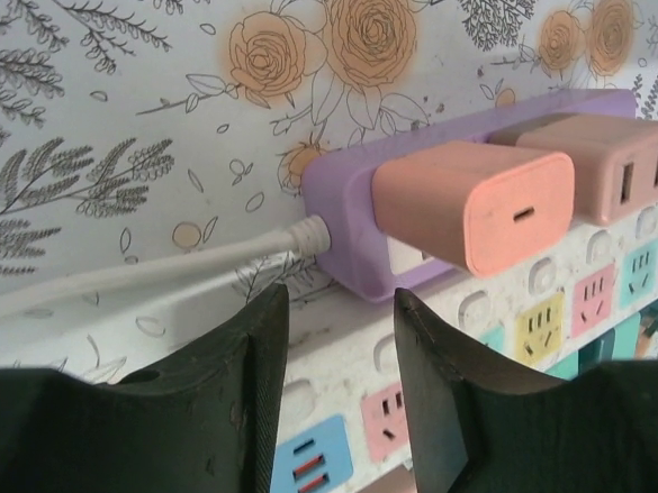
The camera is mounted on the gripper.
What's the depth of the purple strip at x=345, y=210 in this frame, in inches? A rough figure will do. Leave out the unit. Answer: 5
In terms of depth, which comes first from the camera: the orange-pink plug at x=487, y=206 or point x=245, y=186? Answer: orange-pink plug at x=487, y=206
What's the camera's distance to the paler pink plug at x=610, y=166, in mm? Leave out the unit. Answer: 122
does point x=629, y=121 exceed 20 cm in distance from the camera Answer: no
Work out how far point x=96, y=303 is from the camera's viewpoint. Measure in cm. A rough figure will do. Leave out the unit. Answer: 14
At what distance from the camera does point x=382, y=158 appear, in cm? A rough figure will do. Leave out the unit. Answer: 14
